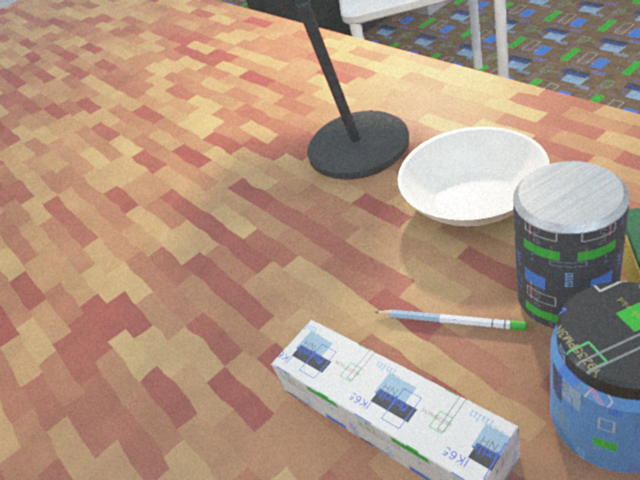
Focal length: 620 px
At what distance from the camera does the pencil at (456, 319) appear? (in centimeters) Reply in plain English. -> It's 49.3 cm away.
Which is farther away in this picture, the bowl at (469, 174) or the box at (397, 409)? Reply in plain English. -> The bowl is further away.
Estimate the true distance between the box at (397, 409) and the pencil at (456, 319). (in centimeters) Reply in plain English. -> Close to 11.1 cm.
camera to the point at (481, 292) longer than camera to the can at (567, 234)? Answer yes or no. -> Yes.
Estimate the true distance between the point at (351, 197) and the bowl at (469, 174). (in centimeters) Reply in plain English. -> Just about 12.2 cm.
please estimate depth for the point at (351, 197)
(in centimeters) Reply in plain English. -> I'd say 64.8 cm.
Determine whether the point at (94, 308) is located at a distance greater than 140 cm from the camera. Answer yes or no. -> No.
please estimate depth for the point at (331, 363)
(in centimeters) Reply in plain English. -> The depth is 45.2 cm.
